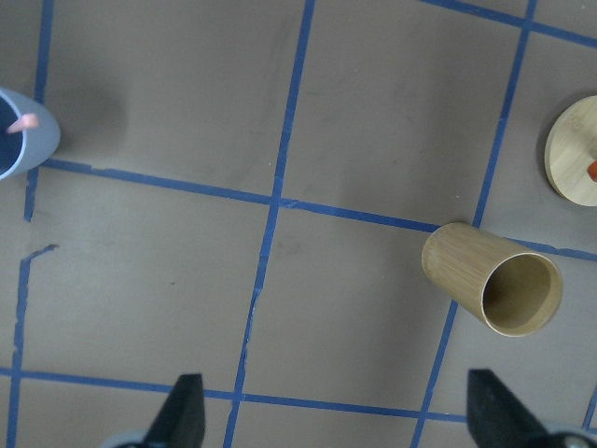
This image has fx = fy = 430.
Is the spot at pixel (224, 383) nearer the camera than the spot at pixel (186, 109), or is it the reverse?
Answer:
The spot at pixel (186, 109)
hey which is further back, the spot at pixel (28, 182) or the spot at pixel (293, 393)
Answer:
The spot at pixel (293, 393)
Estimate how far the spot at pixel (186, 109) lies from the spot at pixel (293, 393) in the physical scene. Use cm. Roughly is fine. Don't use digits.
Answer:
Thirty-five centimetres
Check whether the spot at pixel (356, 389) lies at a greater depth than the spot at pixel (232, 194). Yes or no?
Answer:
Yes
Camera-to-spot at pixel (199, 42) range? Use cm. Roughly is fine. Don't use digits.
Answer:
Forty-three centimetres
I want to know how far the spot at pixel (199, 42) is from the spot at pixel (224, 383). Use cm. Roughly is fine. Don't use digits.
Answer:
Thirty-eight centimetres
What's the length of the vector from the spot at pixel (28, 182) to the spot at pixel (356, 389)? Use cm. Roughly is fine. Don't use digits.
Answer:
Forty-four centimetres
